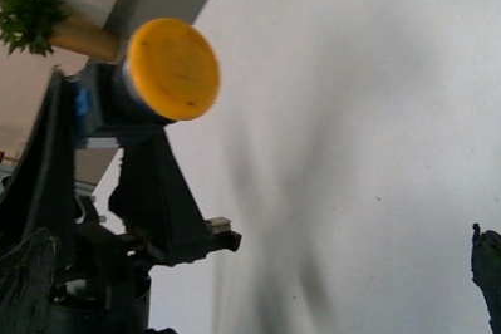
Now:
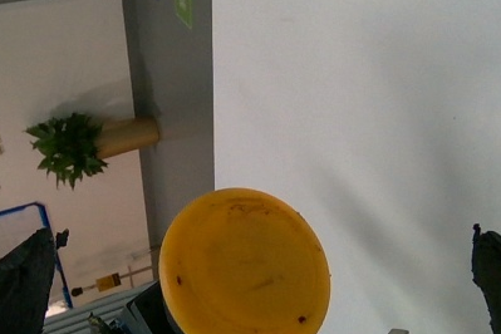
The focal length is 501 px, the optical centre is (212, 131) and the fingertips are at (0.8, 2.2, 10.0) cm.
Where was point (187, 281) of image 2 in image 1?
[147, 46]
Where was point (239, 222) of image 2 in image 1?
[187, 42]
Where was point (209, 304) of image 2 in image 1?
[151, 63]
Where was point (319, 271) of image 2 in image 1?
[212, 91]
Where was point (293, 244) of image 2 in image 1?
[206, 70]
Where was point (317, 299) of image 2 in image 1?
[203, 100]
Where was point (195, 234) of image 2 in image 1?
[163, 30]
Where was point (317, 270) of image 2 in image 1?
[211, 90]
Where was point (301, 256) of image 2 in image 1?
[207, 79]
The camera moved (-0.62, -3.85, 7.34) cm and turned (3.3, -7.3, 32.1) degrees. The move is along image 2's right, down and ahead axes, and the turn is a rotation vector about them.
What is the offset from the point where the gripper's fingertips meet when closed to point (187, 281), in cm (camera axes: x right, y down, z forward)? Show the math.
Same point in image 1: (147, 46)
Lens distortion: small
Corrected for the turn = (147, 46) rotated by (-3.3, 7.3, -32.1) degrees = (182, 104)
Parallax in y = 104 - 281 = -177 px
Pixels from centre = 104 - 131 = -27 px
Depth = (focal length × move down - pixels from centre × move ahead) / parallax = (501 × (-3.85) - (-27) × 7.34) / (-177) = (-1928.85 - (-198.18)) / (-177) = -1730.67 / (-177) = 9.8 cm
Right of the camera = (x - centre x) × depth / focal length = (187 - 212) × 9.8 / 501 = -0.5 cm
Down from the camera = (y - centre y) × depth / focal length = (281 - 131) × 9.8 / 501 = 2.9 cm
Offset = (right, down, depth) - fingertips = (-0.5, 2.9, 9.8) - (0.8, 2.2, 10.0) = (-1.3, 0.7, -0.2) cm
Would closing now pinch that exact spot? yes
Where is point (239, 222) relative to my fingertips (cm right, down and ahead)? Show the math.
Same point in image 1: (187, 42)
Lens distortion: small
Corrected for the turn = (187, 42) rotated by (-3.3, 7.3, -32.1) degrees = (212, 80)
Parallax in y = 80 - 222 = -142 px
Pixels from centre = 80 - 131 = -51 px
Depth = (focal length × move down - pixels from centre × move ahead) / parallax = (501 × (-3.85) - (-51) × 7.34) / (-142) = (-1928.85 - (-374.34)) / (-142) = -1554.51 / (-142) = 10.9 cm
Right of the camera = (x - centre x) × depth / focal length = (239 - 212) × 10.9 / 501 = 0.6 cm
Down from the camera = (y - centre y) × depth / focal length = (222 - 131) × 10.9 / 501 = 2.0 cm
Offset = (right, down, depth) - fingertips = (0.6, 2.0, 10.9) - (0.8, 2.2, 10.0) = (-0.2, -0.2, 0.9) cm
Would closing now pinch that exact spot? maybe
